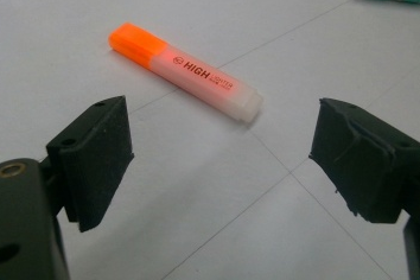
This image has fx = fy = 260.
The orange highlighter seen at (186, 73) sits seventeen centimetres from the camera.
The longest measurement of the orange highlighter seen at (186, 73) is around twelve centimetres.
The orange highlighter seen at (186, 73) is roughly two centimetres across.
